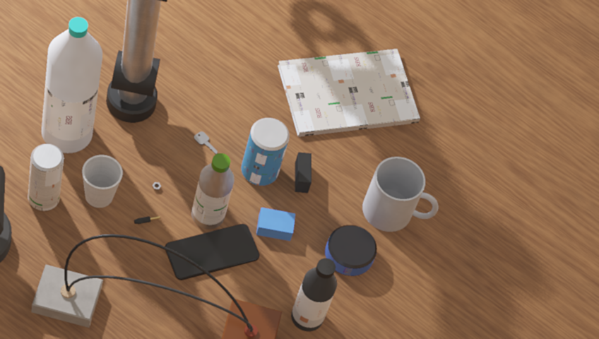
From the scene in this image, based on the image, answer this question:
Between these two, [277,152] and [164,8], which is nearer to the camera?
[277,152]

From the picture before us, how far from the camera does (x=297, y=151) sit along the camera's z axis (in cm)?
307.0

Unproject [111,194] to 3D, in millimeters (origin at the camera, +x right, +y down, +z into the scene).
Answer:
(-315, 42, 2906)

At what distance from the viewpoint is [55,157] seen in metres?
2.821

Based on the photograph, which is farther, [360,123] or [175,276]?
[360,123]

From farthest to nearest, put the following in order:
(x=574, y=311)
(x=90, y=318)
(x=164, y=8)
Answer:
1. (x=164, y=8)
2. (x=574, y=311)
3. (x=90, y=318)

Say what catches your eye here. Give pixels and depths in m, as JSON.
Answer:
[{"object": "block", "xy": [303, 172], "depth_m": 3.006}]

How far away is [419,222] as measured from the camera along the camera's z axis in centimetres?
303.5

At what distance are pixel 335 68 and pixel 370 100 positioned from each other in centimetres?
8.9

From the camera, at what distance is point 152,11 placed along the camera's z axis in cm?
267.2

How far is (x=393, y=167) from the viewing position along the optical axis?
117.97 inches

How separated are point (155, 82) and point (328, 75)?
35.7 centimetres

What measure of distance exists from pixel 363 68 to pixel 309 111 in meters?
0.146

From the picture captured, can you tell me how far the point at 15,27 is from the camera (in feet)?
10.200

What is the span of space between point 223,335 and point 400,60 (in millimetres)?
696

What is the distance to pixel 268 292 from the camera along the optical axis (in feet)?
9.545

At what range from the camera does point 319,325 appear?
2883 millimetres

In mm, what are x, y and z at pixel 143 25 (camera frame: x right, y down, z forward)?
(-245, -226, 2716)
